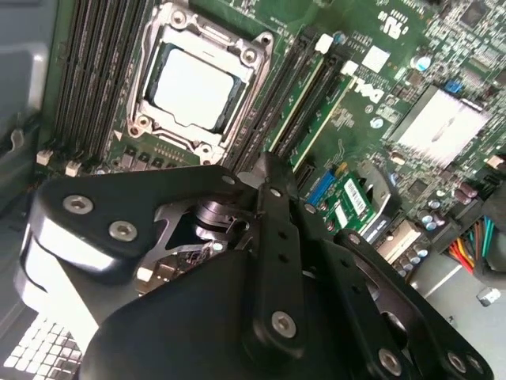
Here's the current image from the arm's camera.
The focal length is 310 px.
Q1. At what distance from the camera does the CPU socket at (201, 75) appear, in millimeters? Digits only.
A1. 195

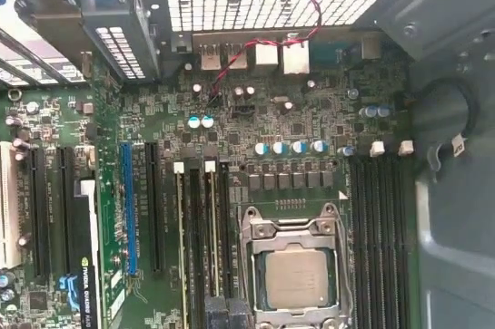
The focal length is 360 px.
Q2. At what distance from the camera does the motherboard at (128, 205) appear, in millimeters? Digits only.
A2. 247

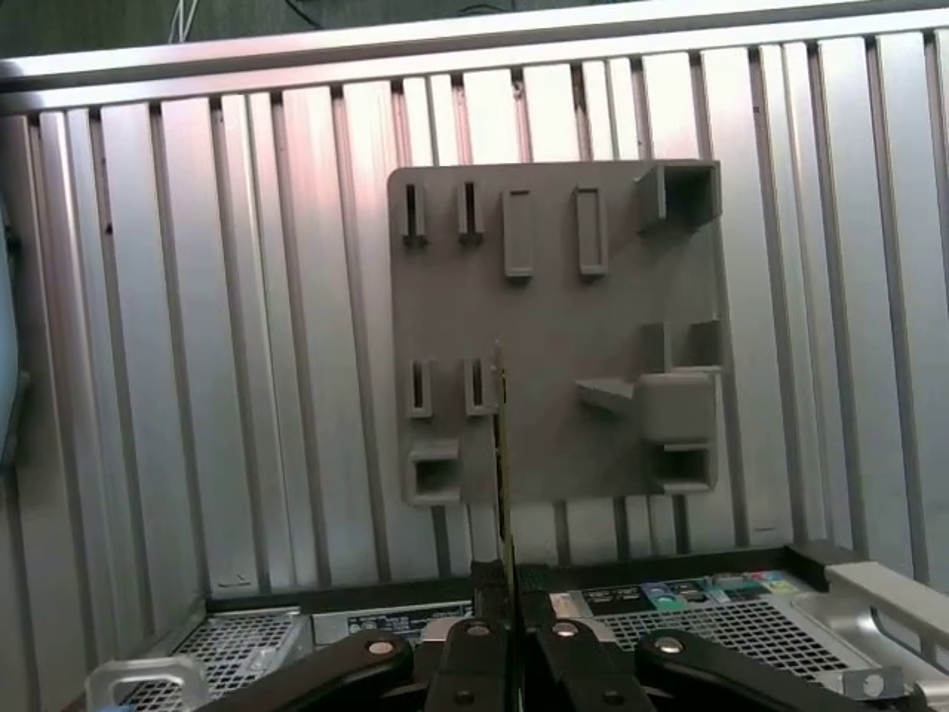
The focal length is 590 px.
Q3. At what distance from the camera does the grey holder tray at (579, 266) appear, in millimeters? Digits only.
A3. 370

